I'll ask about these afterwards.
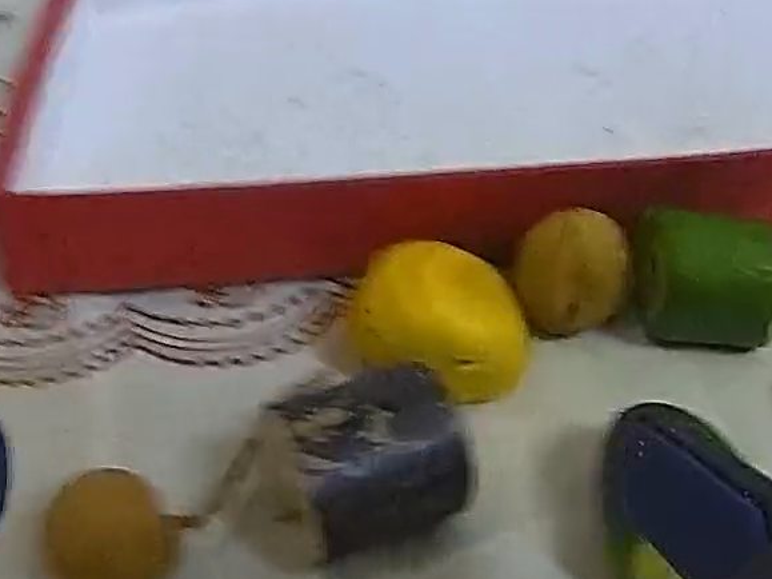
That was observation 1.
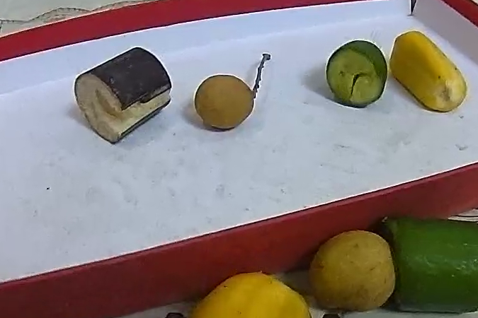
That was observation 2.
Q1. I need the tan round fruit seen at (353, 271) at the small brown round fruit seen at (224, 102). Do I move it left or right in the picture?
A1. left

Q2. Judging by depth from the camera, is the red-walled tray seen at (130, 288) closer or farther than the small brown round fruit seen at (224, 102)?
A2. closer

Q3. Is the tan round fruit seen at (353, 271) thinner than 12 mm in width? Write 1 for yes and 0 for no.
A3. 0

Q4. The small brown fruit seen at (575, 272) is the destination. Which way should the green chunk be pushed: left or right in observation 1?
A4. left

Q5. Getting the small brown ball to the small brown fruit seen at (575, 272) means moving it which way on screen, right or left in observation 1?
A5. right

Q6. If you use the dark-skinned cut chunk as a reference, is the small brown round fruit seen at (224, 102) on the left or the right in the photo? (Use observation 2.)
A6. right

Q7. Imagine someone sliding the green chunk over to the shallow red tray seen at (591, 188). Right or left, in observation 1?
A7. left

